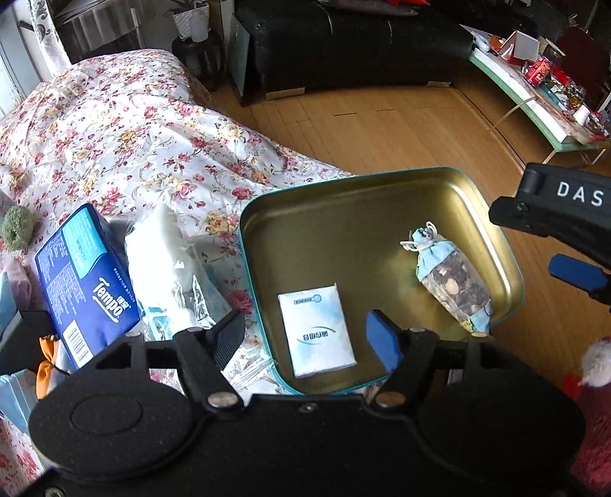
Operator: Which of the blue Tempo tissue box at 86,285 and the blue drawstring sachet at 451,277 is at the greater distance from the camera?
Options: the blue drawstring sachet | the blue Tempo tissue box
Robot: the blue drawstring sachet
Operator: Tell me the distance from the camera to the floral bedspread at 126,126.
Options: 26 centimeters | 37 centimeters | 18 centimeters
Robot: 37 centimeters
Operator: What depth does the camera see the gold tin tray at 344,184 at?
Options: 32 centimeters | 15 centimeters | 67 centimeters
Robot: 32 centimeters
Operator: Say whether the small white tissue packet at 316,335 sits closer to the lens than the spot at pixel 496,234 does.
Options: Yes | No
Robot: Yes
Operator: Which of the spot at pixel 227,12 and the spot at pixel 524,152 is the camera farther from?
Options: the spot at pixel 227,12 | the spot at pixel 524,152
Robot: the spot at pixel 524,152
Operator: How far is the spot at pixel 293,5 from me, looking through this camera?
Options: 74 centimeters | 20 centimeters | 38 centimeters | 10 centimeters
Robot: 74 centimeters
Operator: How far does the camera sit from the spot at pixel 186,368?
Options: 4 centimeters | 7 centimeters | 12 centimeters | 3 centimeters
Robot: 7 centimeters
